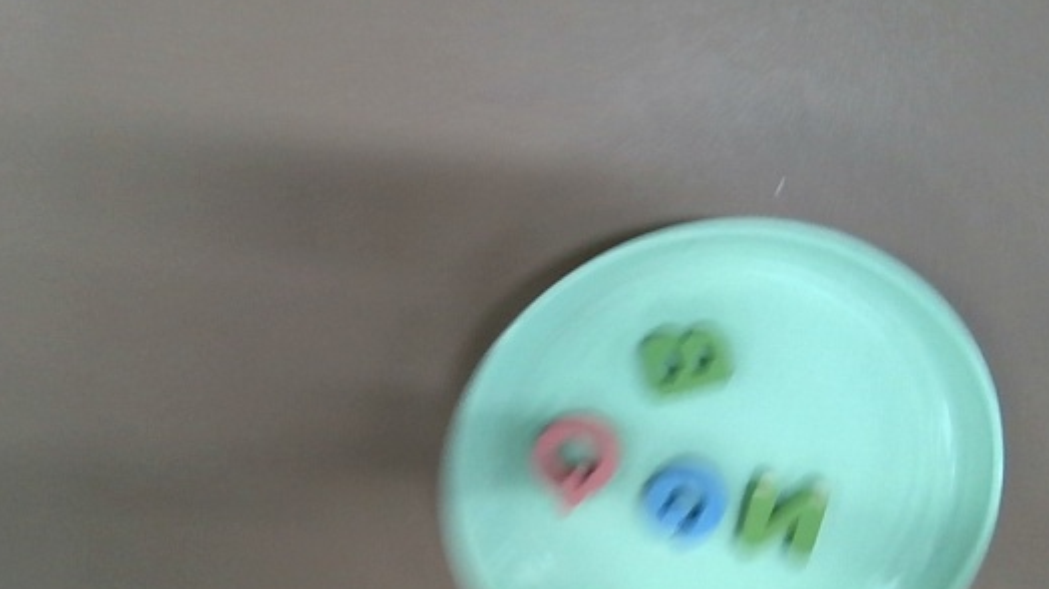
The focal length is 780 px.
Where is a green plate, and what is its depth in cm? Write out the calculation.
Pixel: (769, 353)
Edge pixels: (442, 510), (999, 436)
Size in the image = √((999 − 442)² + (510 − 436)²) = 562 px
Physical size ≈ 19.8 cm
Distance from the camera = focal length × physical size ÷ size in the image = 780 × 19.8 ÷ 562 = 27.5 cm
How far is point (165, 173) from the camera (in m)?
0.275
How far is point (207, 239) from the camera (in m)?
0.282
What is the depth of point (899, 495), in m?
0.290
